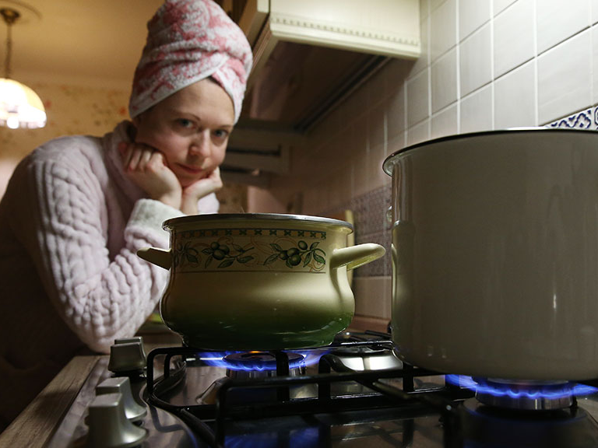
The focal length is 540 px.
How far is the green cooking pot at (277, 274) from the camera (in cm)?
43.9
